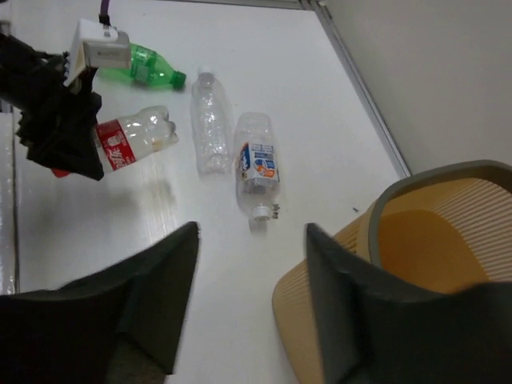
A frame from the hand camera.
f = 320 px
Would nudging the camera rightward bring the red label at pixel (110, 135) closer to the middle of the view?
no

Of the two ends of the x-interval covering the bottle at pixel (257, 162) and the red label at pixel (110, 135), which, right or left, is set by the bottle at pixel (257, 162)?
right

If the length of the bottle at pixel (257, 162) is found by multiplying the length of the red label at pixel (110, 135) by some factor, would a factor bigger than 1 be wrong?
no

